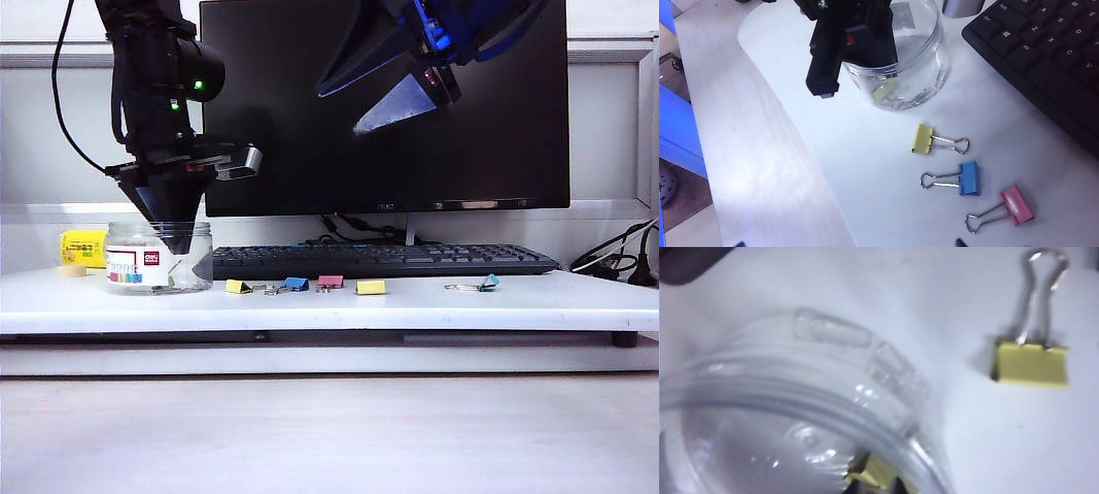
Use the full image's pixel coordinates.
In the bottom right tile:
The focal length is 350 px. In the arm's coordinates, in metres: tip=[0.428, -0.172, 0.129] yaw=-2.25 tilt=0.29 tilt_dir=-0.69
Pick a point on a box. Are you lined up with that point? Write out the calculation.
Box: pixel (814, 395)
Going straight down, the gripper lands at: (889, 423)
Offset right in the image ≈ -0.027 m
Offset up in the image ≈ 0.011 m
Image right, in the arm's axes = (cos(yaw), sin(yaw)) = (cos(-2.25), sin(-2.25)) = (-0.628, -0.778)
Image up, in the arm's axes = (-sin(yaw), cos(yaw)) = (0.778, -0.628)
Move = offset right · image right + offset up · image up = -0.027 · (-0.628, -0.778) + 0.011 · (0.778, -0.628) = (0.026, 0.014) m
Goal = tip + move = (0.428, -0.172) + (0.026, 0.014) = (0.454, -0.158) m
Length of the move = √(0.026² + 0.014²) = 0.030 m
Lined up (within 0.02 m)? 0.030 ≥ 0.02, so no
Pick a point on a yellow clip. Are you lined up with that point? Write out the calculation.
Yellow clip: pixel (870, 472)
Going straight down, the gripper lands at: (889, 423)
Offset right in the image ≈ -0.006 m
Offset up in the image ≈ -0.019 m
Image right, in the arm's axes = (cos(yaw), sin(yaw)) = (cos(-2.25), sin(-2.25)) = (-0.628, -0.778)
Image up, in the arm's axes = (-sin(yaw), cos(yaw)) = (0.778, -0.628)
Move = offset right · image right + offset up · image up = -0.006 · (-0.628, -0.778) + (-0.019) · (0.778, -0.628) = (-0.011, 0.017) m
Goal = tip + move = (0.428, -0.172) + (-0.011, 0.017) = (0.417, -0.155) m
Length of the move = √((-0.011)² + 0.017²) = 0.02025 m
Lined up (within 0.02 m)? 0.02025 ≥ 0.02, so no
